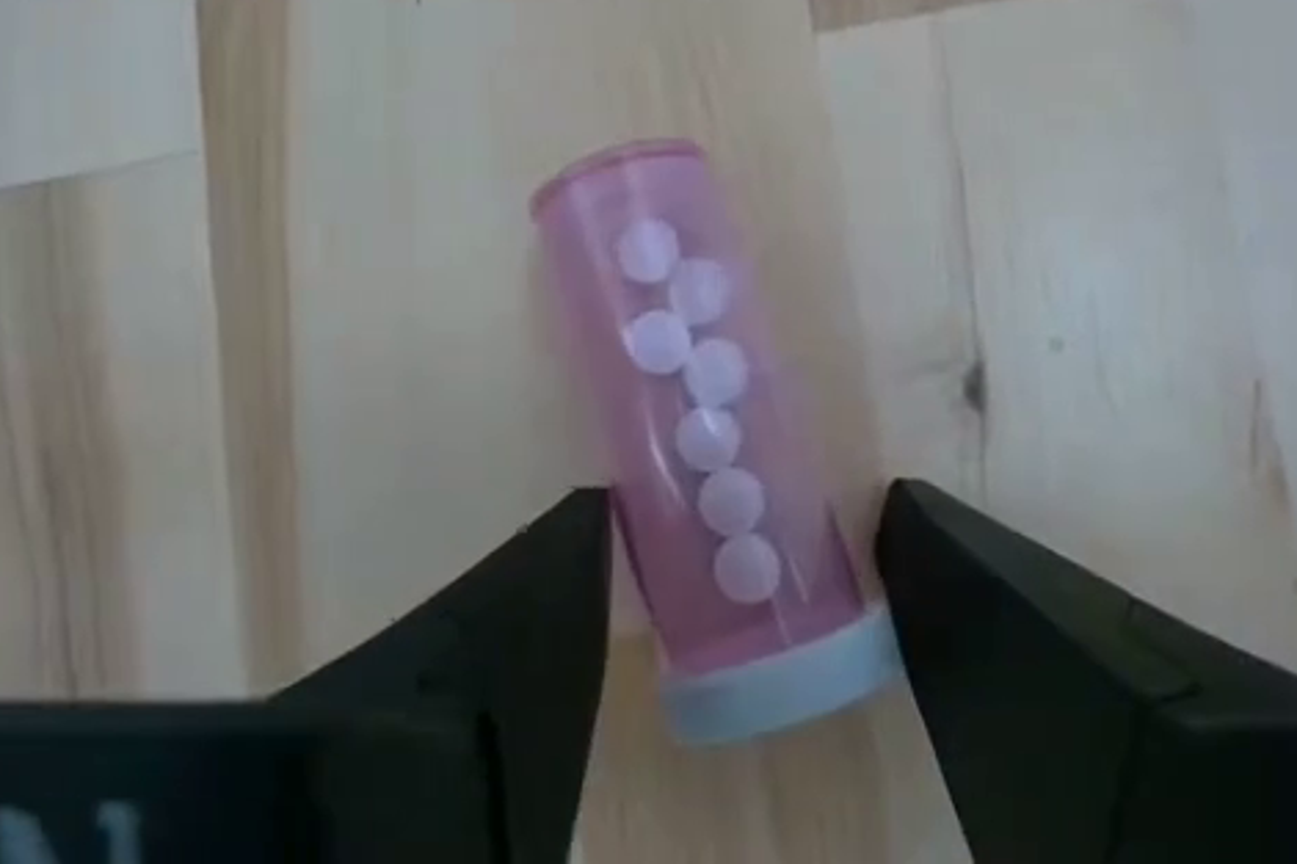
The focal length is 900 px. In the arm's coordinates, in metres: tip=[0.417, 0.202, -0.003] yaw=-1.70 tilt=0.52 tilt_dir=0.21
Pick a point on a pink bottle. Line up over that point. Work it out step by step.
Pink bottle: pixel (779, 647)
Where the gripper would land: (758, 526)
Gap right in the image ≈ 0.004 m
Gap up in the image ≈ -0.013 m
Image right, in the arm's axes = (cos(yaw), sin(yaw)) = (cos(-1.70), sin(-1.70)) = (-0.129, -0.992)
Image up, in the arm's axes = (-sin(yaw), cos(yaw)) = (0.992, -0.129)
Move = gap right × image right + gap up × image up = 0.004 × (-0.129, -0.992) + (-0.013) × (0.992, -0.129) = (-0.013, -0.002) m
Goal = tip + move = (0.417, 0.202) + (-0.013, -0.002) = (0.404, 0.200) m
Distance to move = √((-0.013)² + (-0.002)²) = 0.013 m
Already lined up (within 0.02 m)? 0.013 < 0.02, so yes
